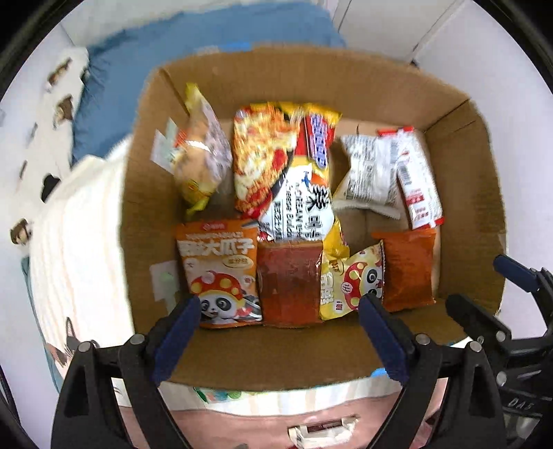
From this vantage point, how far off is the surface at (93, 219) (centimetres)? 19.5 centimetres.
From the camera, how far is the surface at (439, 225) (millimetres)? 226 millimetres.
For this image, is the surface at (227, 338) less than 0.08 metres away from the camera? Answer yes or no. No.
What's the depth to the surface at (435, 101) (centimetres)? 15.6 centimetres.
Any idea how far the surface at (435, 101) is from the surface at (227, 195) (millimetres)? 264 millimetres.
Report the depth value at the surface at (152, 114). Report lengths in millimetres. 134 millimetres.
